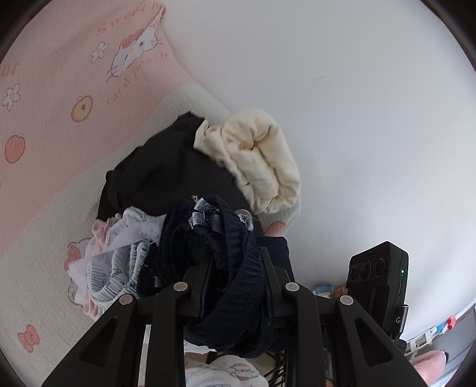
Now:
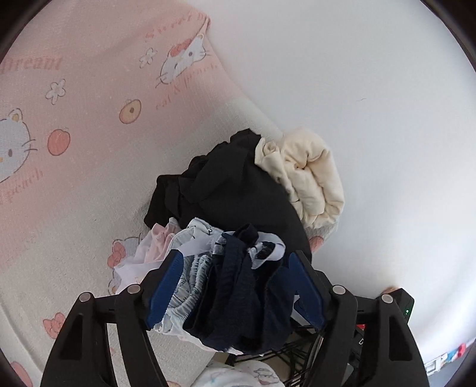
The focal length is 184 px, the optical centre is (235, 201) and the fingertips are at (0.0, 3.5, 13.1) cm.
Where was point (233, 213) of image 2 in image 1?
[170, 201]
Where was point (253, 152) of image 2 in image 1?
[193, 136]
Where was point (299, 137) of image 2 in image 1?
[242, 115]
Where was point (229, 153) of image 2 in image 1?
[163, 137]
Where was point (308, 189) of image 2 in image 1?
[256, 170]
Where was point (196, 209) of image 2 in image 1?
[132, 201]
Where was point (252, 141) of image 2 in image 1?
[193, 124]
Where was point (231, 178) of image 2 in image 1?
[163, 164]
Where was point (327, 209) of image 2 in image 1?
[283, 191]
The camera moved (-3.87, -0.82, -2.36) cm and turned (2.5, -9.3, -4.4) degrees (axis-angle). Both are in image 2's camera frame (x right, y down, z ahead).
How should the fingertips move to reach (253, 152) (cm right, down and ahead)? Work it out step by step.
Match in image 1: (193, 136)
Lens distortion: too large to triangulate
Depth ~ 25.0 cm
Right of the camera ~ 2.5 cm
Down from the camera ~ -6.8 cm
From the fingertips = (right, down, depth) - fingertips = (2.5, -6.8, 25.0) - (0.0, 3.5, 13.1) = (2.5, -10.3, 11.9) cm
Would the fingertips close on that exact spot? no
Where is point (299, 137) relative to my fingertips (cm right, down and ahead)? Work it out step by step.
Match in image 1: (242, 115)
Lens distortion: too large to triangulate
Depth ~ 24.0 cm
Right of the camera ~ 9.1 cm
Down from the camera ~ -9.0 cm
From the fingertips = (right, down, depth) - fingertips = (9.1, -9.0, 24.0) - (0.0, 3.5, 13.1) = (9.1, -12.5, 10.9) cm
Would the fingertips close on that exact spot? no
